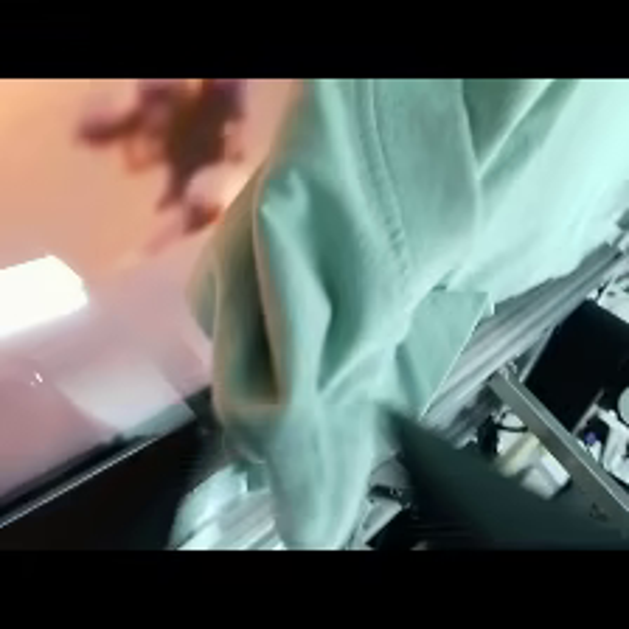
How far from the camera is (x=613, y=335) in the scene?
0.70 m

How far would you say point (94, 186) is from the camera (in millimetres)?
183

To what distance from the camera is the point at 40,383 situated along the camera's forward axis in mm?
225

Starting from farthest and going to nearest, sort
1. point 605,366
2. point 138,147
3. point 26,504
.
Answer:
1. point 605,366
2. point 26,504
3. point 138,147

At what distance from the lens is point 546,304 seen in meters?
0.67

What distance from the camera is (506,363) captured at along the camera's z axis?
615 mm

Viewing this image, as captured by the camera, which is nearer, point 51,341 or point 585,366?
point 51,341

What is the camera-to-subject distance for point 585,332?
70.4 cm

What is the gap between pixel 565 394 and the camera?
0.72 metres

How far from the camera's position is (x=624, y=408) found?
699 millimetres

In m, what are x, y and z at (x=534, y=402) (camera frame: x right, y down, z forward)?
(0.213, 0.068, 0.593)

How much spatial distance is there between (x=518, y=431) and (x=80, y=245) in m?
0.66

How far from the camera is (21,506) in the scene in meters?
0.26

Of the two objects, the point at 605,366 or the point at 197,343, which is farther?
the point at 605,366

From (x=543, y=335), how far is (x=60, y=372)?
56.4 centimetres

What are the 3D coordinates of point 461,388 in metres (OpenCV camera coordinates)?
(0.142, 0.054, 0.569)

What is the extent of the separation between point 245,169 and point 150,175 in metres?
0.04

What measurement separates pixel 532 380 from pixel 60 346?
632 mm

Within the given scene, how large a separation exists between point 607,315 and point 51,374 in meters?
0.64

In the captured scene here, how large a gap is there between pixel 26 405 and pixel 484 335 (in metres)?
0.43

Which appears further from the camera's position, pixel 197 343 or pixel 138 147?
pixel 197 343

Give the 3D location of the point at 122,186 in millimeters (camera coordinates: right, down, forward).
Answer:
(-48, -39, 191)

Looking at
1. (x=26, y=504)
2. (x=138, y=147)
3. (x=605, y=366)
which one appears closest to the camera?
(x=138, y=147)
